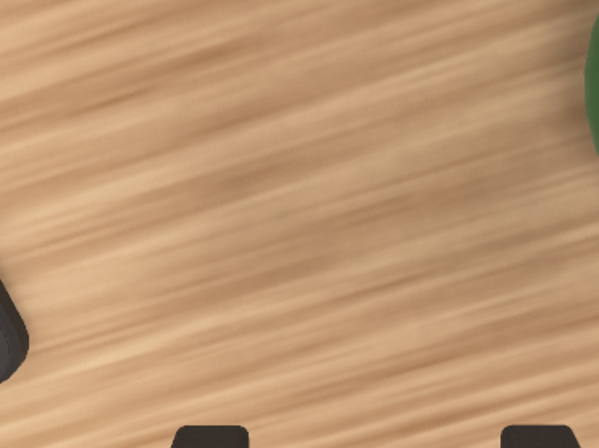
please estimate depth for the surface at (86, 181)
20.8 centimeters
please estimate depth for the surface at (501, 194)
20.0 centimeters
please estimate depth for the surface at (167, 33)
19.8 centimeters
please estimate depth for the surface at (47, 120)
20.5 centimeters
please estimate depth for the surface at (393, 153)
20.0 centimeters
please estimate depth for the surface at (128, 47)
19.9 centimeters
